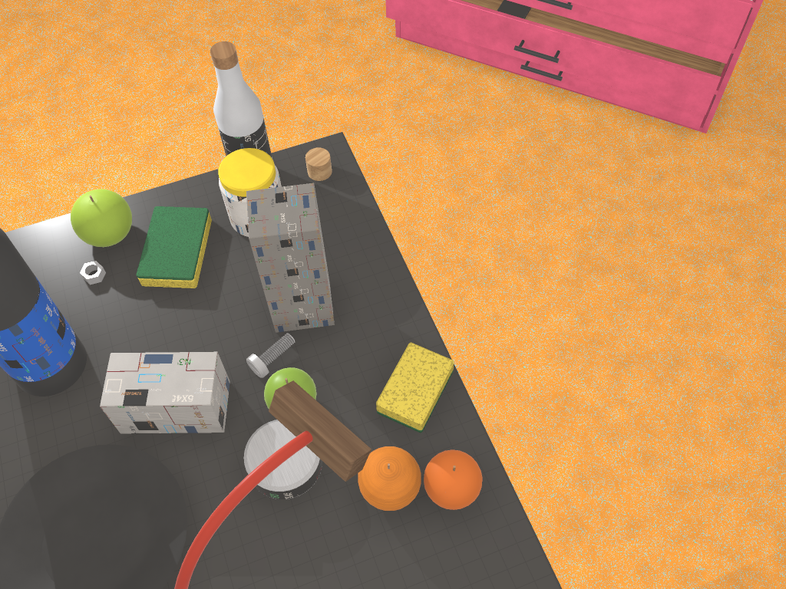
[request] What is the distance between the camera and the sponge at pixel [174, 247], in inches?
[reply] About 42.7 in.
[request] What is the distance between the camera and the box at pixel [166, 393], in inches?
[reply] About 36.0 in.
[request] What is the distance between the camera and the bottle at pixel [236, 104], in inches?
[reply] About 40.5 in.
[request] What is the distance between the camera and point [403, 182], in inches?
[reply] About 80.6 in.
[request] What is the distance between the camera and the nut at pixel [90, 268], in inches?
[reply] About 43.0 in.
[request] What is the distance between the camera and point [140, 383], in inches?
[reply] About 36.3 in.
[request] depth from camera for point [137, 585]
Report lengths in inches.
[reply] About 34.3 in.
